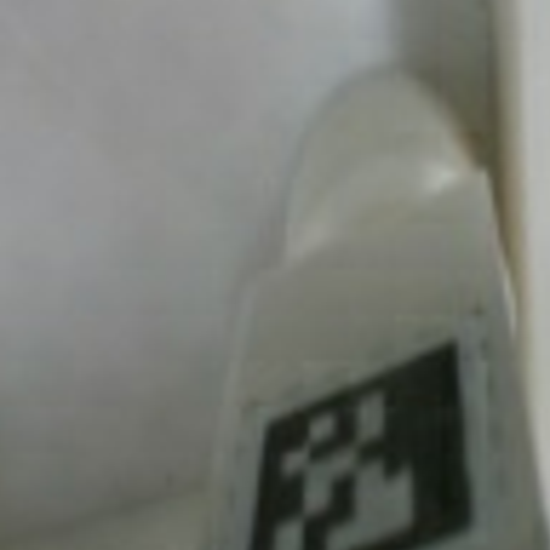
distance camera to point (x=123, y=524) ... 16.0 cm.
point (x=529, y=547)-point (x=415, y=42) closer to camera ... Point (x=529, y=547).
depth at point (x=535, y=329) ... 12.4 cm.
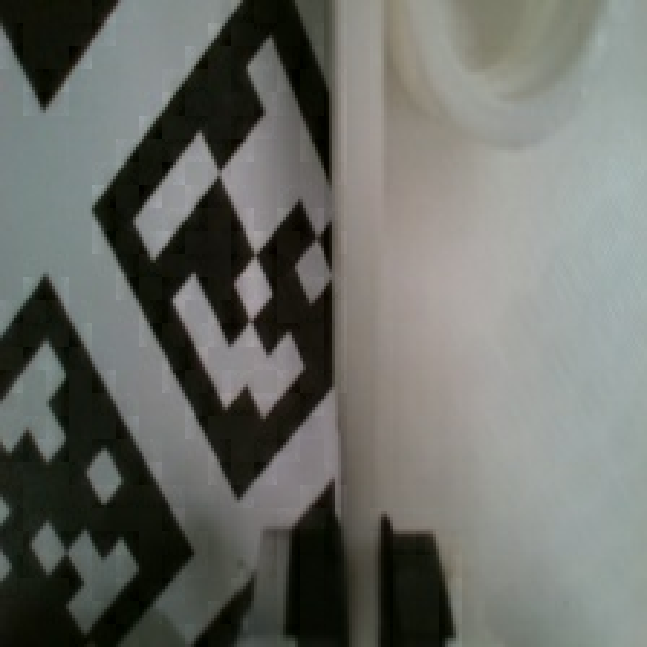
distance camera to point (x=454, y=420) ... 11.3 cm.
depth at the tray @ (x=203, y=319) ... 10.2 cm.
